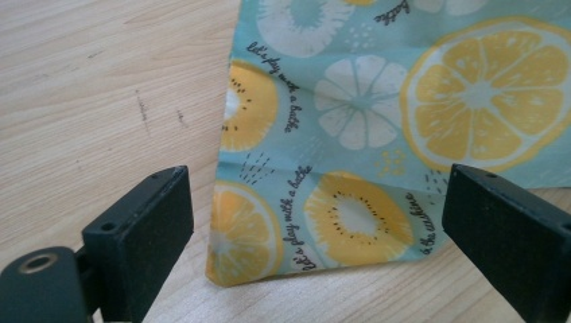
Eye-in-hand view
Check: the spot at 133,18 nearer than 0.1 m to camera?
Answer:
No
At what distance from the camera does the spot at 50,18 appear, in meters?
Answer:
~0.242 m
What's the depth of the spot at 197,296 in this frame, in meters?
Answer:
~0.129 m
Give me the depth of the spot at 82,70. Report lengths in meters.
Answer:
~0.208 m
Say the depth of the spot at 431,291. Report lengths in meters.
Answer:
~0.125 m
How far is it from the spot at 82,70 over to the spot at 22,63, in meters?
Answer:
~0.051 m
In this photo, does the spot at 22,63 lie less than 0.3 m from the point the shot was taken from?
Answer:
Yes
